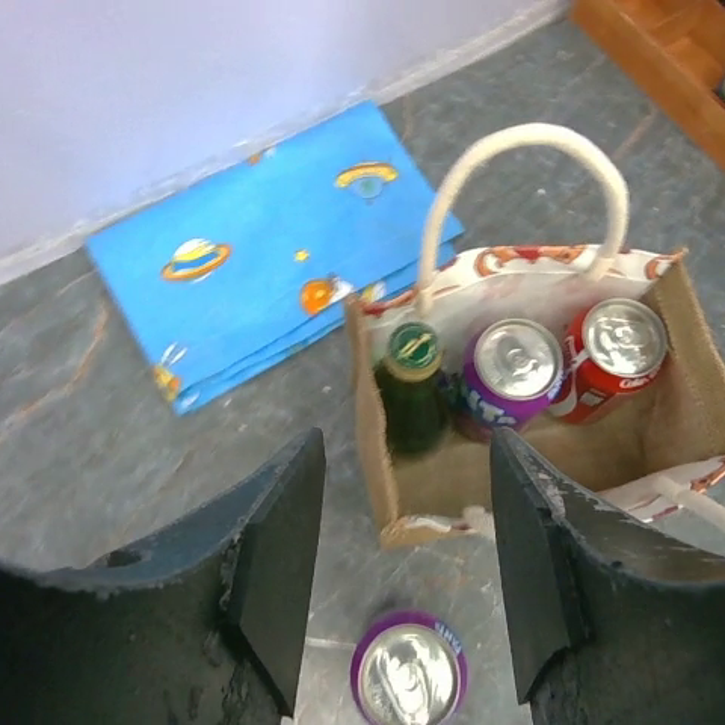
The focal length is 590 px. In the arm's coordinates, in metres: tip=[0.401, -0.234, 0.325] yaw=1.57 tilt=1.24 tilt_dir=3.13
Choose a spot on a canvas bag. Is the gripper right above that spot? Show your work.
Canvas bag: pixel (678, 437)
Spot straight below the gripper: (405, 511)
Gap right in the picture ≈ 0.177 m
Gap up in the picture ≈ 0.050 m
Picture right, in the arm's axes = (cos(yaw), sin(yaw)) = (cos(1.57), sin(1.57)) = (0.001, 1.000)
Picture up, in the arm's axes = (-sin(yaw), cos(yaw)) = (-1.000, 0.001)
Move = gap right × picture right + gap up × picture up = 0.177 × (0.001, 1.000) + 0.050 × (-1.000, 0.001) = (-0.050, 0.177) m
Goal = tip + move = (0.401, -0.234) + (-0.050, 0.177) = (0.351, -0.057) m
Distance to move = √((-0.050)² + 0.177²) = 0.184 m
Lined up (within 0.02 m)? 0.184 ≥ 0.02, so no
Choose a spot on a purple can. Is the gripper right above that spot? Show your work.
Purple can: pixel (511, 381)
Spot straight below the gripper: (405, 511)
Gap right in the picture ≈ 0.066 m
Gap up in the picture ≈ 0.082 m
Picture right, in the arm's axes = (cos(yaw), sin(yaw)) = (cos(1.57), sin(1.57)) = (0.001, 1.000)
Picture up, in the arm's axes = (-sin(yaw), cos(yaw)) = (-1.000, 0.001)
Move = gap right × picture right + gap up × picture up = 0.066 × (0.001, 1.000) + 0.082 × (-1.000, 0.001) = (-0.082, 0.066) m
Goal = tip + move = (0.401, -0.234) + (-0.082, 0.066) = (0.319, -0.168) m
Distance to move = √((-0.082)² + 0.066²) = 0.105 m
Lined up (within 0.02 m)? 0.105 ≥ 0.02, so no
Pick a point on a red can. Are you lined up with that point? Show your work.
Red can: pixel (613, 346)
Spot straight below the gripper: (405, 511)
Gap right in the picture ≈ 0.133 m
Gap up in the picture ≈ 0.103 m
Picture right, in the arm's axes = (cos(yaw), sin(yaw)) = (cos(1.57), sin(1.57)) = (0.001, 1.000)
Picture up, in the arm's axes = (-sin(yaw), cos(yaw)) = (-1.000, 0.001)
Move = gap right × picture right + gap up × picture up = 0.133 × (0.001, 1.000) + 0.103 × (-1.000, 0.001) = (-0.103, 0.133) m
Goal = tip + move = (0.401, -0.234) + (-0.103, 0.133) = (0.298, -0.101) m
Distance to move = √((-0.103)² + 0.133²) = 0.168 m
Lined up (within 0.02 m)? 0.168 ≥ 0.02, so no
